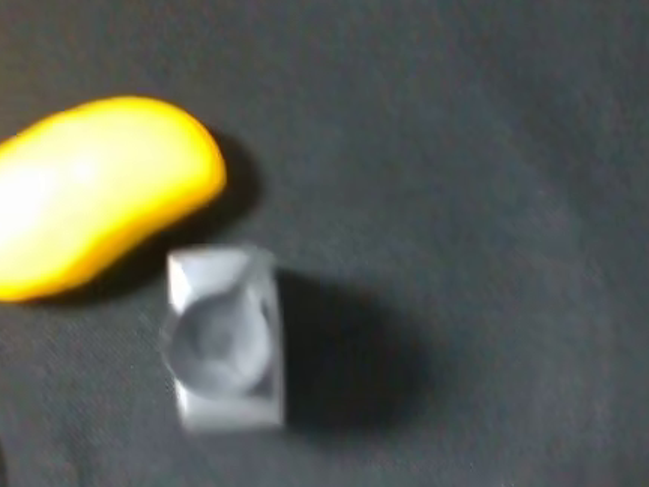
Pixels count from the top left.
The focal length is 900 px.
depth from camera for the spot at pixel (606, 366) 0.410 m
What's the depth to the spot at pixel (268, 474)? 0.395 m
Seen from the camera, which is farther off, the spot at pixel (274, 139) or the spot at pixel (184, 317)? the spot at pixel (274, 139)
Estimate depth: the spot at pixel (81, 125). 0.357 m
